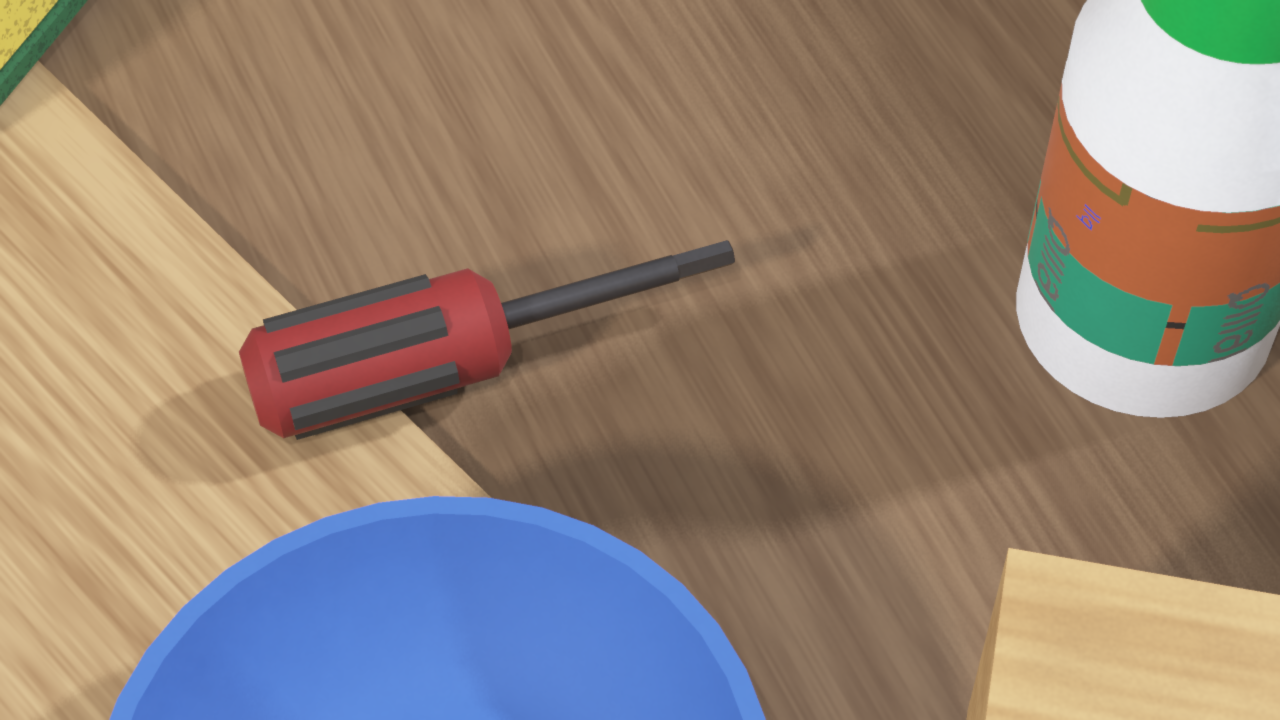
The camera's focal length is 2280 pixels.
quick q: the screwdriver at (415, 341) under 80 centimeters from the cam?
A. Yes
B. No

A. Yes

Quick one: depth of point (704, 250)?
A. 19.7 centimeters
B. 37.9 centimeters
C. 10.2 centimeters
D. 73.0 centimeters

B. 37.9 centimeters

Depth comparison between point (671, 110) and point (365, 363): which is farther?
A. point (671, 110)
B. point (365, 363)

A. point (671, 110)

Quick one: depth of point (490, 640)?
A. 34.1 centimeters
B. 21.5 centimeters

A. 34.1 centimeters

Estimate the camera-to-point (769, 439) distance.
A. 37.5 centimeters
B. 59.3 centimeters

A. 37.5 centimeters

